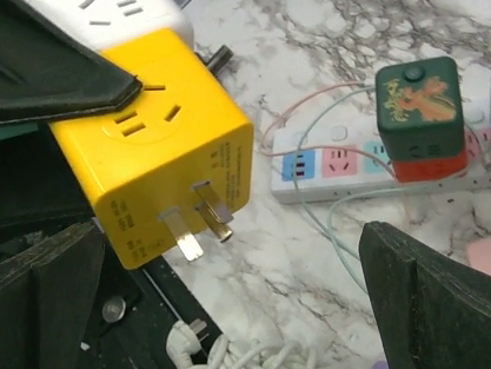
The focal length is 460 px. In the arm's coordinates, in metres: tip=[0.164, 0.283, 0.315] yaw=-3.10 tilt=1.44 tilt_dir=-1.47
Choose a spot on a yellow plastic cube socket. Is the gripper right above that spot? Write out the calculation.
Yellow plastic cube socket: at (140, 159)
Spot straight below the gripper: (383, 368)
Offset right in the image ≈ -0.019 m
Offset up in the image ≈ 0.018 m
Image right, in the arm's axes = (cos(yaw), sin(yaw)) = (cos(-3.10), sin(-3.10)) = (-0.999, -0.042)
Image up, in the arm's axes = (-sin(yaw), cos(yaw)) = (0.042, -0.999)
Move = offset right * image right + offset up * image up = -0.019 * (-0.999, -0.042) + 0.018 * (0.042, -0.999) = (0.020, -0.017) m
Target = tip + move = (0.164, 0.283) + (0.020, -0.017) = (0.184, 0.266) m
Length of the move = sqrt(0.020^2 + (-0.017)^2) = 0.026 m
Lined up (within 0.02 m)? 0.026 >= 0.02, so no
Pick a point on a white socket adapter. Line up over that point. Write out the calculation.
White socket adapter: at (108, 0)
Spot straight below the gripper: (383, 368)
Offset right in the image ≈ -0.040 m
Offset up in the image ≈ 0.096 m
Image right, in the arm's axes = (cos(yaw), sin(yaw)) = (cos(-3.10), sin(-3.10)) = (-0.999, -0.042)
Image up, in the arm's axes = (-sin(yaw), cos(yaw)) = (0.042, -0.999)
Move = offset right * image right + offset up * image up = -0.040 * (-0.999, -0.042) + 0.096 * (0.042, -0.999) = (0.044, -0.094) m
Target = tip + move = (0.164, 0.283) + (0.044, -0.094) = (0.208, 0.189) m
Length of the move = sqrt(0.044^2 + (-0.094)^2) = 0.104 m
Already lined up (within 0.02 m)? 0.104 >= 0.02, so no
